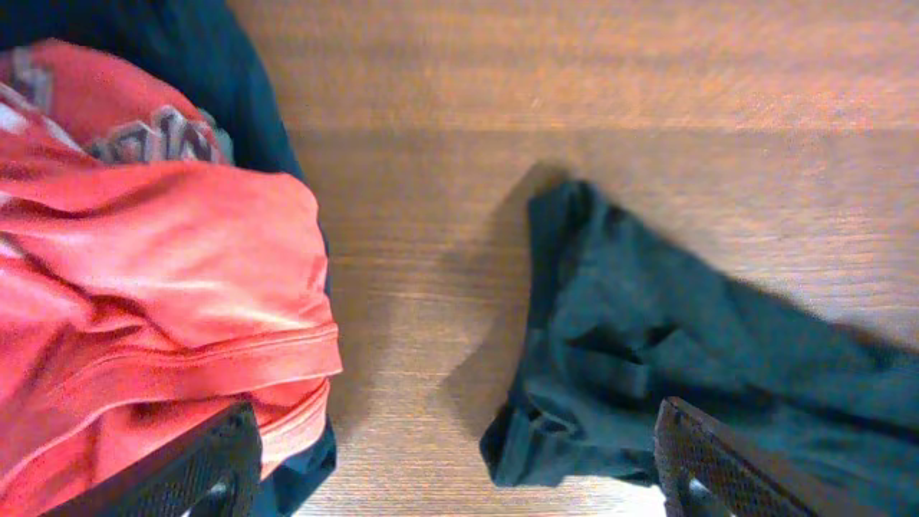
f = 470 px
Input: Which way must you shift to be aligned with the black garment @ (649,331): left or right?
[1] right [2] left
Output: [1] right
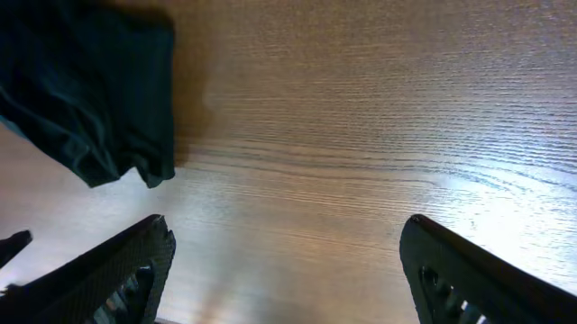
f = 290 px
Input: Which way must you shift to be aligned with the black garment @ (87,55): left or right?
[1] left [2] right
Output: [1] left
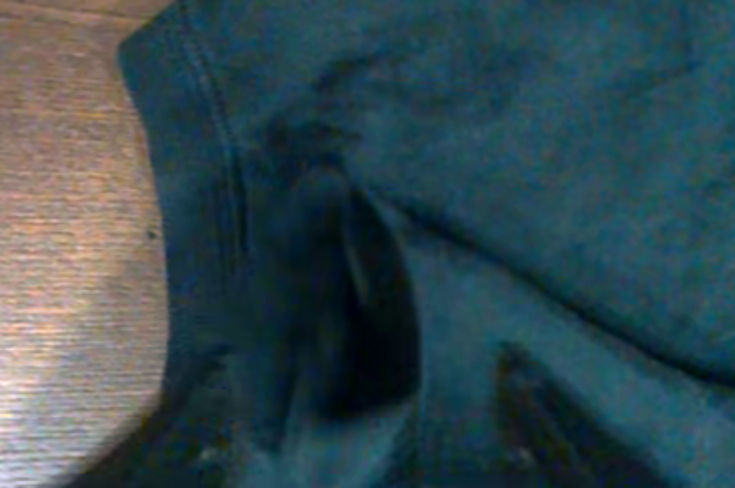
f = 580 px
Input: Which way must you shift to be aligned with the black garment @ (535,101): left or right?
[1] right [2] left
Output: [1] right
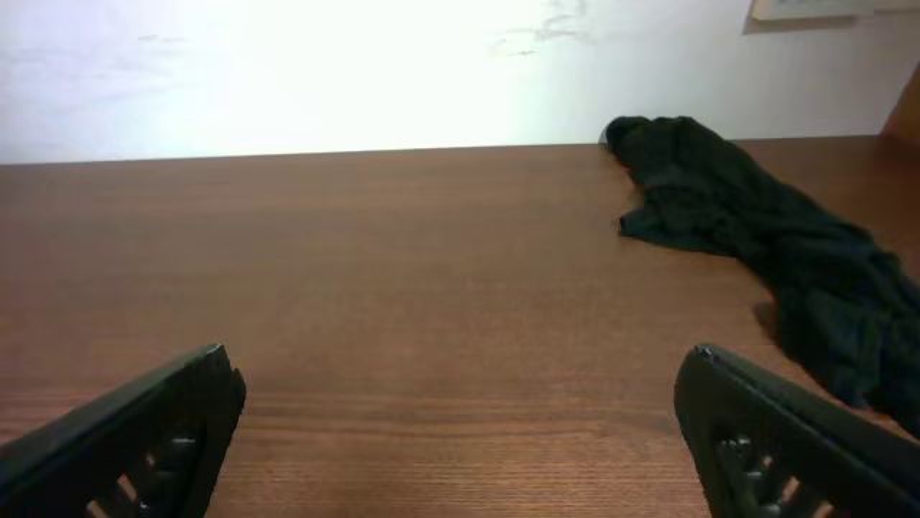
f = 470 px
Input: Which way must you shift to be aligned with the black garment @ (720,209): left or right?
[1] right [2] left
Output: [1] right
